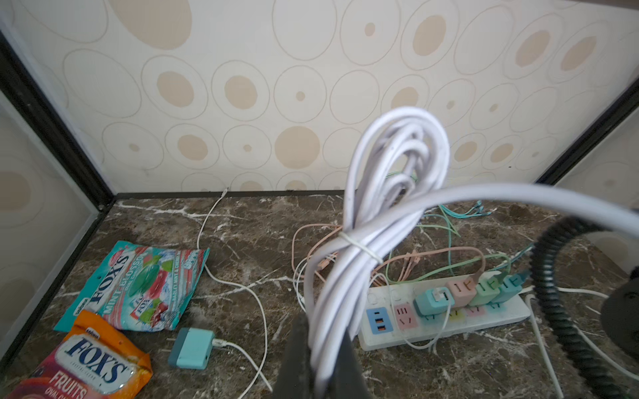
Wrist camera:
The real width of the teal charger at (189, 355) is roughly 50 millimetres.
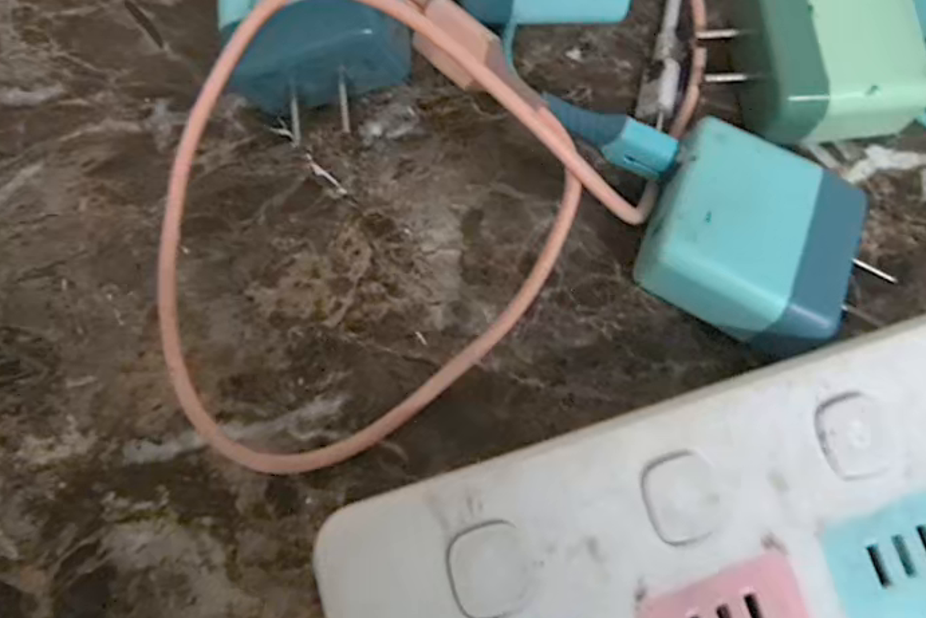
The real width of the teal plug at (755, 228) is roughly 48 millimetres.
